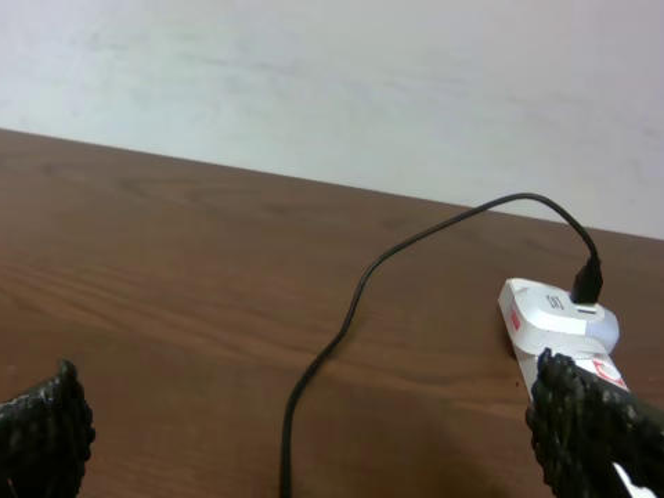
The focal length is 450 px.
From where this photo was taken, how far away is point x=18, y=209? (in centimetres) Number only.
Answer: 46.9
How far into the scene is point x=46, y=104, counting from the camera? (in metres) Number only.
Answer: 0.622
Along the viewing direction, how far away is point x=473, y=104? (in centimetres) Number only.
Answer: 55.9
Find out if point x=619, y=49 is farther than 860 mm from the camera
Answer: No
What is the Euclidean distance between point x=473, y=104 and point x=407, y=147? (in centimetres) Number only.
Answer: 9.3
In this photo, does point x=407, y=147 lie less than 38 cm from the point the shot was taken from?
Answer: No
